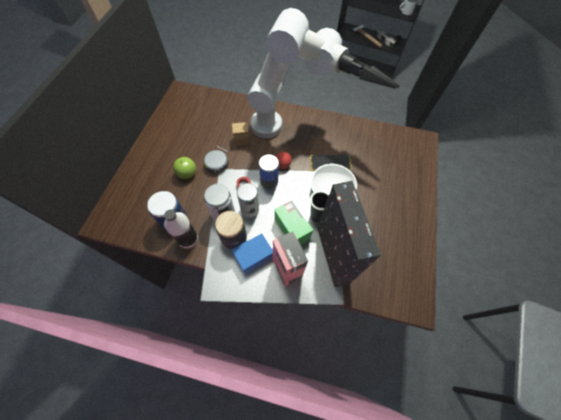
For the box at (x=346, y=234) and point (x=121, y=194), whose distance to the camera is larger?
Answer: Point (x=121, y=194)
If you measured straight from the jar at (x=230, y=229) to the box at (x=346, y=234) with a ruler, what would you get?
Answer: 34 cm
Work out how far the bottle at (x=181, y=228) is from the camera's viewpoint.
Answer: 81 cm
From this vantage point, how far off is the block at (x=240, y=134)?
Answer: 106 cm
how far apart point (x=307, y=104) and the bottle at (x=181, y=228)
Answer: 188 cm
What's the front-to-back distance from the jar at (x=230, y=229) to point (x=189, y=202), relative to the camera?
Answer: 17 cm
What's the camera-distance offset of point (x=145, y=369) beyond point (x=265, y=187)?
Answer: 48 cm
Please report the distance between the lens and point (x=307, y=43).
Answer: 82 cm
